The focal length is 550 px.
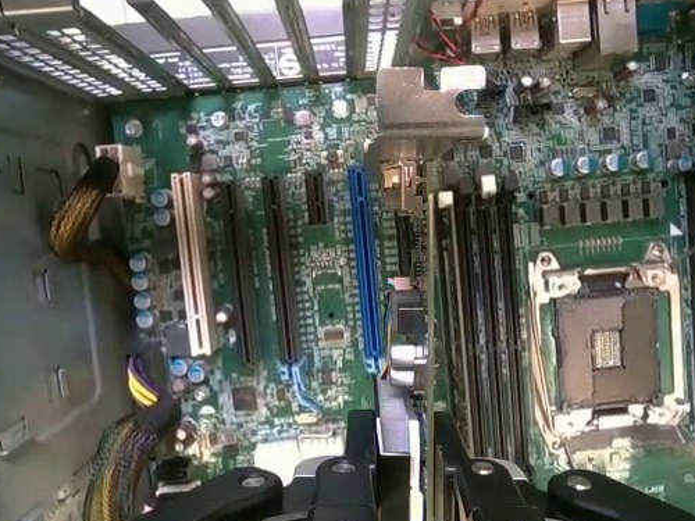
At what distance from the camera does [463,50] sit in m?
0.25

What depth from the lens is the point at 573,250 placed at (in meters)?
0.27

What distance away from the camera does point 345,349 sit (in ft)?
0.89

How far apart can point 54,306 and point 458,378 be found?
0.595 ft

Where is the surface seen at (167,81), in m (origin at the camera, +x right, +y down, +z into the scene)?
(-0.078, -0.078, 0.238)

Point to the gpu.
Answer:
(438, 323)

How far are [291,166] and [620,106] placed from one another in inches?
6.38

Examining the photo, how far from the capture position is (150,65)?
0.22 m

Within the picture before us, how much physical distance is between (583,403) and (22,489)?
0.793 feet

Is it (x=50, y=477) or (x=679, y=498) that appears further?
(x=679, y=498)

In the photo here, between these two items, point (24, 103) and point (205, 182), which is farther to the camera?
point (205, 182)

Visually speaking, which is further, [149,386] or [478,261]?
[478,261]

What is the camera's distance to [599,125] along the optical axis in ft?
0.85

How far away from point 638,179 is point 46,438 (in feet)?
0.92

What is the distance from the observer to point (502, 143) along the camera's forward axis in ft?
0.86

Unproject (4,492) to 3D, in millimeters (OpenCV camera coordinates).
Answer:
(-112, 76, 180)

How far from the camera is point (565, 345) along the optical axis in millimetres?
266

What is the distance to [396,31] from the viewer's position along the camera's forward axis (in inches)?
7.70
